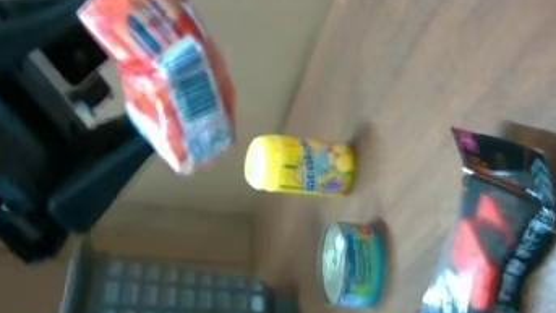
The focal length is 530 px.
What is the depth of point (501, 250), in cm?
26.4
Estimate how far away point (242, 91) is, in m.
0.834
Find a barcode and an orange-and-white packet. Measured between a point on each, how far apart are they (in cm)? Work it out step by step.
Barcode: at (200, 86), depth ≈ 17.6 cm
Orange-and-white packet: at (158, 65), depth ≈ 16.8 cm
Difference in the image plane ≈ 1.3 cm
Depth difference = 17.6 - 16.8 = 0.8 cm
Total distance = √(difference in the image plane² + depth difference²) = √(1.3² + 0.8²) = 1.5 cm
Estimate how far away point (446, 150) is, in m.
0.357
